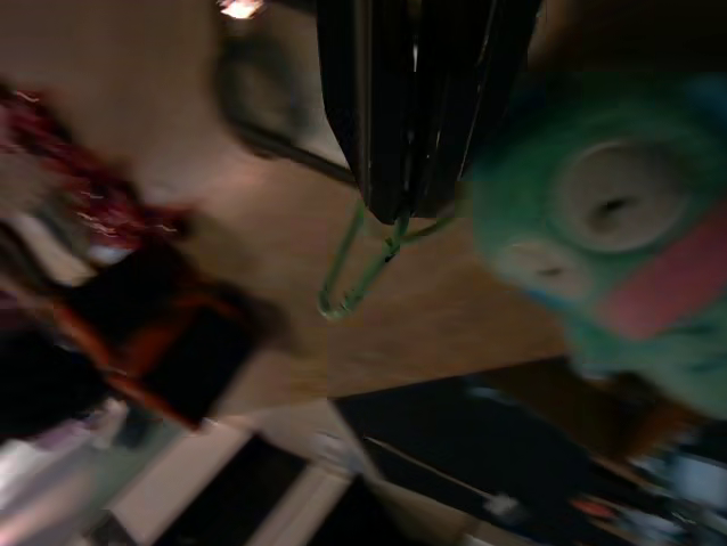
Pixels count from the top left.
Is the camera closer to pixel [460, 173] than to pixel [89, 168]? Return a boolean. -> True
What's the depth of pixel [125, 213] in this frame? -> Somewhere near 36.4 centimeters.
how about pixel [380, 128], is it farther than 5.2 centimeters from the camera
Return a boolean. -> True
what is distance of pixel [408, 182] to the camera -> Pixel [408, 182] sits about 8.8 centimeters away.
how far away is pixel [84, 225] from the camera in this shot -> That's 42.8 centimeters.
